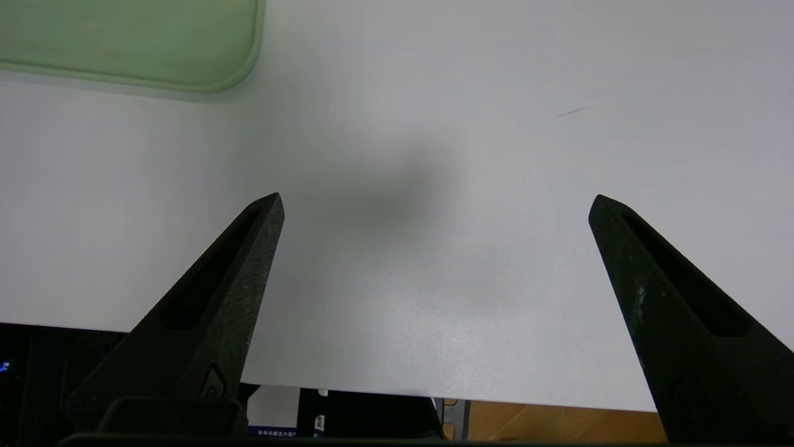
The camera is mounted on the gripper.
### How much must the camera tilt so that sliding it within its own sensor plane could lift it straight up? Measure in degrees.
Roughly 86°

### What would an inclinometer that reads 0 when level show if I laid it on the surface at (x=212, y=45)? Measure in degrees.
Roughly 0°

